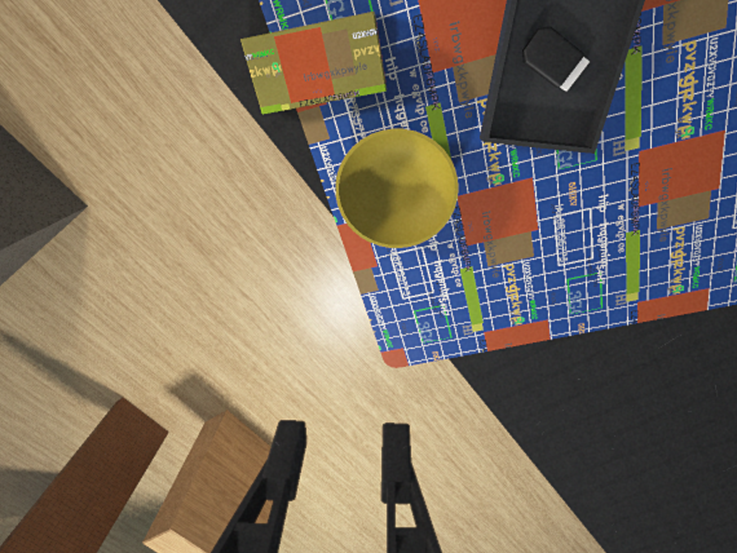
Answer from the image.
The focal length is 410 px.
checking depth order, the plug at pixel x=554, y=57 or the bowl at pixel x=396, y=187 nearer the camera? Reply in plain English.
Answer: Of the two, the plug at pixel x=554, y=57 and the bowl at pixel x=396, y=187, the one nearest the camera is the plug.
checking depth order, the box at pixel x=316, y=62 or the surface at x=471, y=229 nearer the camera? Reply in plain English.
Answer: Of the two, the box at pixel x=316, y=62 and the surface at x=471, y=229, the one nearest the camera is the box at pixel x=316, y=62.
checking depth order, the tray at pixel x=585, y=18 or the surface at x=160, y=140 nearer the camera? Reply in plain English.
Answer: Of the two, the tray at pixel x=585, y=18 and the surface at x=160, y=140, the one nearest the camera is the tray at pixel x=585, y=18.
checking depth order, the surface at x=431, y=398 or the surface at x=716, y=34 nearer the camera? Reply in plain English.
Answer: Of the two, the surface at x=431, y=398 and the surface at x=716, y=34, the one nearest the camera is the surface at x=716, y=34.
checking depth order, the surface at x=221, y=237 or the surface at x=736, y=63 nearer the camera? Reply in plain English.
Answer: Of the two, the surface at x=221, y=237 and the surface at x=736, y=63, the one nearest the camera is the surface at x=736, y=63.
